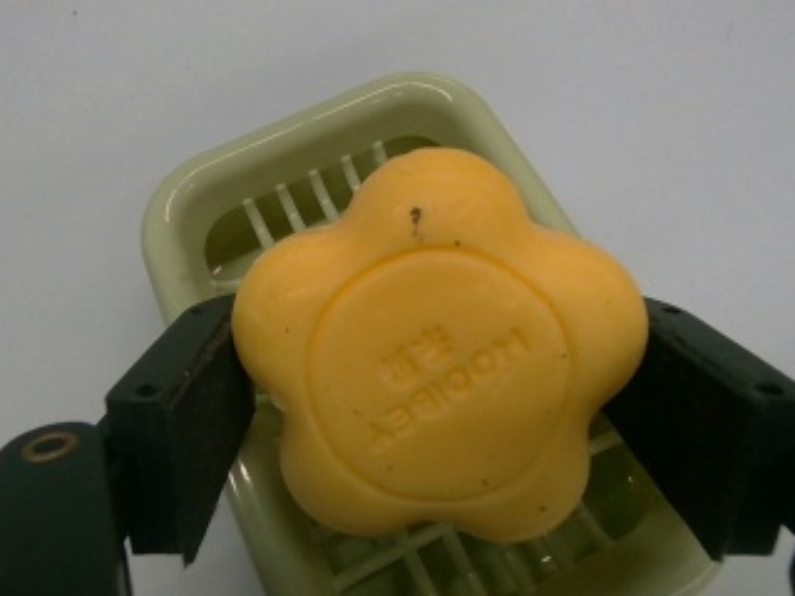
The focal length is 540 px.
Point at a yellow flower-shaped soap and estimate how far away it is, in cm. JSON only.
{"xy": [440, 326], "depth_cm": 6.7}
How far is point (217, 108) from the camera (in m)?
0.17
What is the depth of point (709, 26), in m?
0.17
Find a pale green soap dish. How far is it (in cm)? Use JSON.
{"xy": [267, 187], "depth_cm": 12.9}
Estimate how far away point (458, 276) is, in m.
0.07
